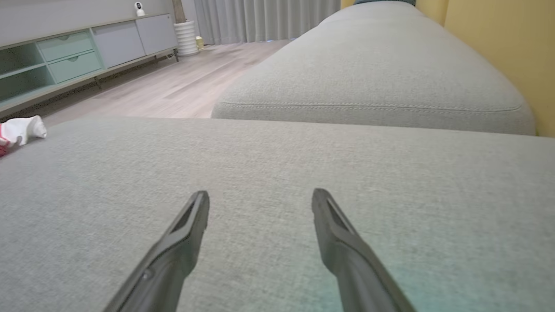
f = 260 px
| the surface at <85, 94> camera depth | 2.1 m. |
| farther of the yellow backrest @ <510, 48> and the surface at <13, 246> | The yellow backrest @ <510, 48>. |
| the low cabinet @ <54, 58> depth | 1.7 m. |
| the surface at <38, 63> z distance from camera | 1.7 m. |
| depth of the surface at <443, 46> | 0.6 m. |
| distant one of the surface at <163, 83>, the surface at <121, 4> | The surface at <121, 4>. |
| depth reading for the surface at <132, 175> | 0.2 m. |
